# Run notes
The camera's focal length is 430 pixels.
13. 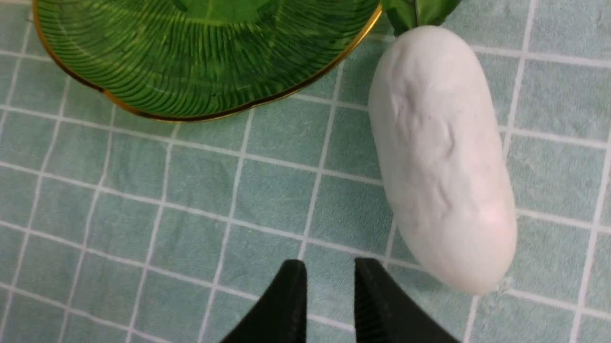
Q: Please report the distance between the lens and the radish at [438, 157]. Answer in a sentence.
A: From where the picture was taken, the radish at [438, 157] is about 18.6 cm away.
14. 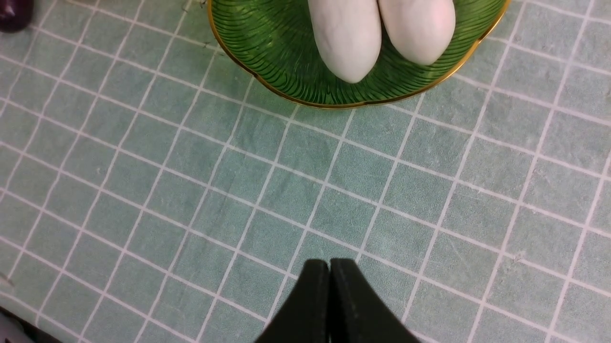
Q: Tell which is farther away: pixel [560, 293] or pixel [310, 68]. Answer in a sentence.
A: Of pixel [560, 293] and pixel [310, 68], the more distant from the viewpoint is pixel [310, 68].
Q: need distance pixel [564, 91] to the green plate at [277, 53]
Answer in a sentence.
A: The estimated distance from the green plate at [277, 53] to pixel [564, 91] is 23.5 cm.
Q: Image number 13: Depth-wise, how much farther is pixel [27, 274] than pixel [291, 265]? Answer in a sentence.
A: Pixel [27, 274] sits deeper in the scene than pixel [291, 265], by 18.2 cm.
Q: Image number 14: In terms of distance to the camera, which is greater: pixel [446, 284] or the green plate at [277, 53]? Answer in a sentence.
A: Between pixel [446, 284] and the green plate at [277, 53], the object deeper in the scene is the green plate at [277, 53].
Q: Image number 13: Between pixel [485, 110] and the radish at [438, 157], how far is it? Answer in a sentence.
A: The direct distance between the radish at [438, 157] and pixel [485, 110] works out to 3.0 cm.
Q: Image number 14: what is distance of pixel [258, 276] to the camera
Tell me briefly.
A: Pixel [258, 276] appears at a camera distance of 35.4 cm.
